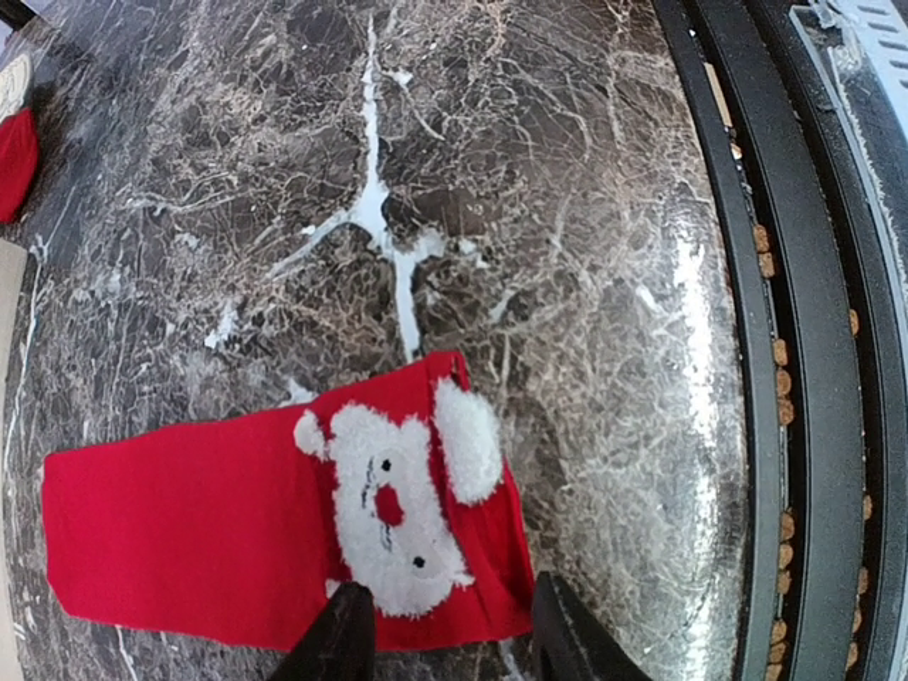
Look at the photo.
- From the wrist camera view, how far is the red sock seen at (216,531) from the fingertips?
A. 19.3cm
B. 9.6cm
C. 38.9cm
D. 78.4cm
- B.
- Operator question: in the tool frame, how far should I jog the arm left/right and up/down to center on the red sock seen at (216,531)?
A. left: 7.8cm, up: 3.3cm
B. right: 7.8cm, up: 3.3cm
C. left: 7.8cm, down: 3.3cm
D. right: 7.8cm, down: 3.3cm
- C.
